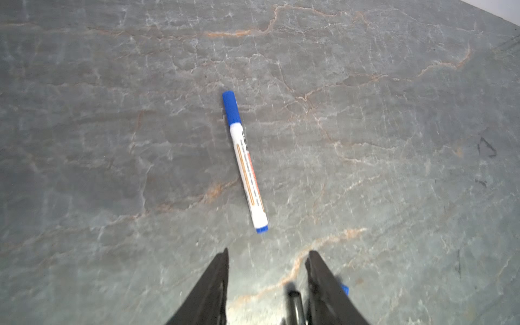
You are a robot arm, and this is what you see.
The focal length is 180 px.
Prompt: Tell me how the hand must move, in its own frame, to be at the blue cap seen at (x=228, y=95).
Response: left by 3.5 cm / up by 5.7 cm / forward by 14.3 cm

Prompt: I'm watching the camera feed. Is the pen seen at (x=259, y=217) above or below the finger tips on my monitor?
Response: above

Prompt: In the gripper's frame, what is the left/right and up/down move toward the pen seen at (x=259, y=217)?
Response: left by 0.3 cm / down by 4.1 cm

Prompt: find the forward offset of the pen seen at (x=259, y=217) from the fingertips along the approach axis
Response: about 7.7 cm

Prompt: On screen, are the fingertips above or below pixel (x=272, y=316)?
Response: above

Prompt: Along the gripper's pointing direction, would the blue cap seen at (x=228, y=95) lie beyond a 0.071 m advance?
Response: yep

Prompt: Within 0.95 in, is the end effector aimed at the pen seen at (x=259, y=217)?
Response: nope

